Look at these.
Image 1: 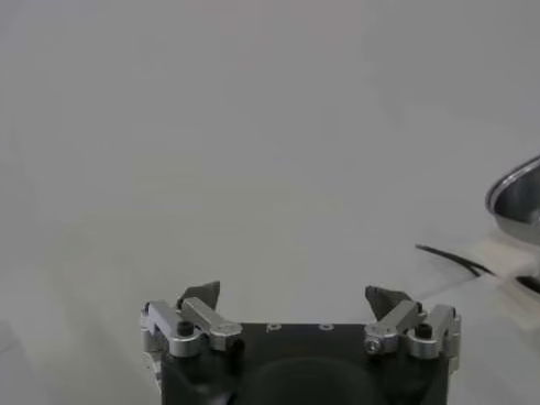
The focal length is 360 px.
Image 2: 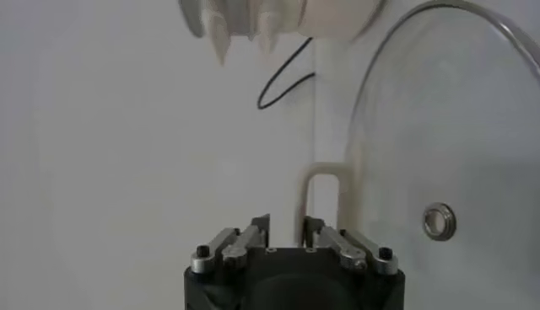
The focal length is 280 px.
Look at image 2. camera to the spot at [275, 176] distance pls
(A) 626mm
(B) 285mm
A
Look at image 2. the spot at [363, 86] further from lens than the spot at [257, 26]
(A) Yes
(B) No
A
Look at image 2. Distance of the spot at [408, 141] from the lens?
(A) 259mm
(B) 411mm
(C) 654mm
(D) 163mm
A
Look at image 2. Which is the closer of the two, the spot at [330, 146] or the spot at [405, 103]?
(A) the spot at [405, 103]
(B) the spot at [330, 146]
A
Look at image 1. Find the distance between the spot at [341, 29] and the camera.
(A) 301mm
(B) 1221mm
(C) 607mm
C
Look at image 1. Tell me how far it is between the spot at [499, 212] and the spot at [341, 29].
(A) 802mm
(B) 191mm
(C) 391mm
C
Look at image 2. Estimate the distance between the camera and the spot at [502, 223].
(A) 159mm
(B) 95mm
A
